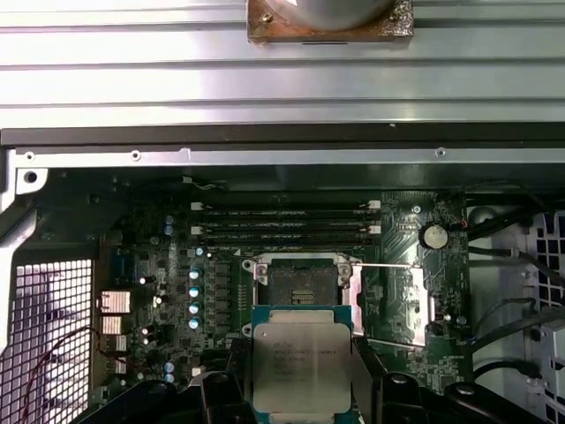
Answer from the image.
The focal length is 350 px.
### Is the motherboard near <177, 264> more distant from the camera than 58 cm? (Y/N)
N

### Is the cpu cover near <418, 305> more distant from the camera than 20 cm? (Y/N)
Y

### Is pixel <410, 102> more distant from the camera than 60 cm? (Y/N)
N

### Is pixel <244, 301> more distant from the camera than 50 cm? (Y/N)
N

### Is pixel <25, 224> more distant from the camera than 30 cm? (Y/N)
N

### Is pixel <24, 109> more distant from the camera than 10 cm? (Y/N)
Y

